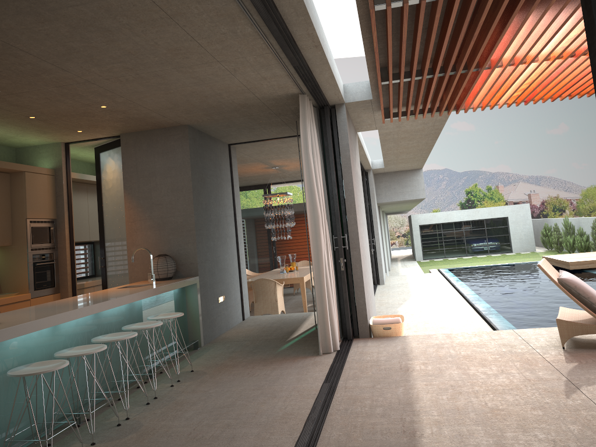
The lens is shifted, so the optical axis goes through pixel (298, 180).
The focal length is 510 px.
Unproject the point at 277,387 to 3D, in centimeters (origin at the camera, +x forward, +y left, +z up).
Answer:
(458, 18, -184)

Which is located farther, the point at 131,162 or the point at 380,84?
the point at 131,162

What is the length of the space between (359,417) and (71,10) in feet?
11.4

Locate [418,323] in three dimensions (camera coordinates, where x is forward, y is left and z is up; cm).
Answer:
(844, -197, -236)

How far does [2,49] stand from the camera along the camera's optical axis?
3.93 metres

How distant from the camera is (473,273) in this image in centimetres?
1504

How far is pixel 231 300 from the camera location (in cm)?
802

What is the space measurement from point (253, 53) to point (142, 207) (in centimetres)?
340

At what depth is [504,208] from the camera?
3023cm

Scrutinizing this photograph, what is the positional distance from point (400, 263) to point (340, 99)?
24.5 m

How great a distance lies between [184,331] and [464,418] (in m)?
4.01

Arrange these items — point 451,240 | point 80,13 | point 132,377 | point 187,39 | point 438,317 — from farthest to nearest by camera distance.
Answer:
point 451,240
point 438,317
point 132,377
point 187,39
point 80,13

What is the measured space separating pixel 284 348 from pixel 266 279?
11.4ft

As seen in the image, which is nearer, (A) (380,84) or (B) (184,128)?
(A) (380,84)

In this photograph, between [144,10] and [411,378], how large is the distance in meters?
3.71

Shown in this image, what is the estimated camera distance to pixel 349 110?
7084 mm

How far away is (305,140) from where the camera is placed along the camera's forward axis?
592 centimetres

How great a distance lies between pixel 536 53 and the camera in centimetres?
471

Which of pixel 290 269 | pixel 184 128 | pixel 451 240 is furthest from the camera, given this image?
pixel 451 240

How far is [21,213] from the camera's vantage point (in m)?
6.69

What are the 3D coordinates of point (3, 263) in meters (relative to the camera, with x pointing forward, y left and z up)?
(6.68, 3.83, -1.09)

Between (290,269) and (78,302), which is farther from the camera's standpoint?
(290,269)

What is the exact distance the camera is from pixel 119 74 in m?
4.74
